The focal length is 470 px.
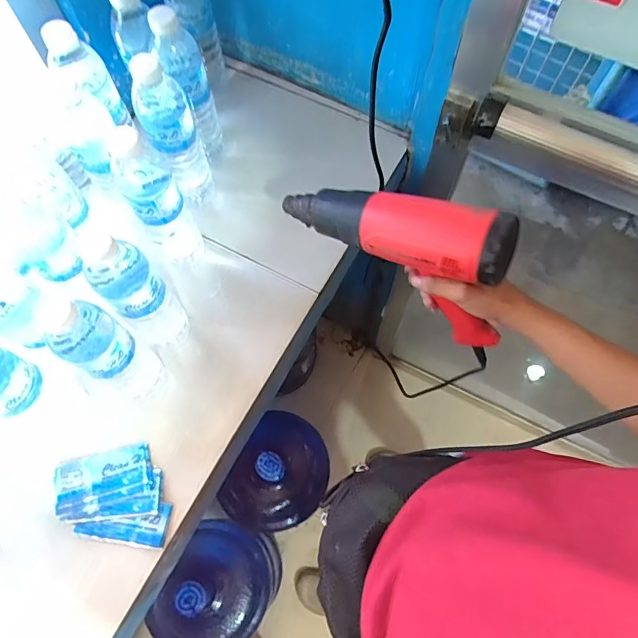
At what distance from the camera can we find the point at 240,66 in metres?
0.787

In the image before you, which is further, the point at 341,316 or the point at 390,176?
the point at 341,316

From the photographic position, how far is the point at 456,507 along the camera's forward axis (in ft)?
1.236

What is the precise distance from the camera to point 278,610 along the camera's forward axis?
1209 mm

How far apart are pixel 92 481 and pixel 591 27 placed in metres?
0.681

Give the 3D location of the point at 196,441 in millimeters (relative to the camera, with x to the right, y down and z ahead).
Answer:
(-147, 148, 559)

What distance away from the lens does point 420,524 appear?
40.3 cm

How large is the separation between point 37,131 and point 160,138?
0.142 metres

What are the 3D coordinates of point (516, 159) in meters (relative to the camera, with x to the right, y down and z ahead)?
(0.233, -0.187, 0.553)

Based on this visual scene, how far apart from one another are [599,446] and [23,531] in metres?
1.325

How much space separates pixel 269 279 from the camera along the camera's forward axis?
2.064 ft

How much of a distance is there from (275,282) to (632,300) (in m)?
1.411

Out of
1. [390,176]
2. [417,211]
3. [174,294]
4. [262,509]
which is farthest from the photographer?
[262,509]

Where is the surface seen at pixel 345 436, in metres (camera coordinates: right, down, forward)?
(0.081, 0.353, 1.379)

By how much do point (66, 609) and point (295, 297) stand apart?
1.434ft

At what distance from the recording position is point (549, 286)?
1513 millimetres

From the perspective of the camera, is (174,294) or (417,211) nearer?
(417,211)

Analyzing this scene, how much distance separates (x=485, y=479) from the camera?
1.273 feet

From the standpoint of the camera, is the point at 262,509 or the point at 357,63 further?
the point at 262,509

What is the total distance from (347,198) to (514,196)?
1.420 m

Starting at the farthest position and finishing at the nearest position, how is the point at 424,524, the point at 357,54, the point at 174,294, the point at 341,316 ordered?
the point at 341,316
the point at 357,54
the point at 174,294
the point at 424,524

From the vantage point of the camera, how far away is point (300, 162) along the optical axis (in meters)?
0.715

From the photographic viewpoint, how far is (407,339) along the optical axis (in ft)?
4.319
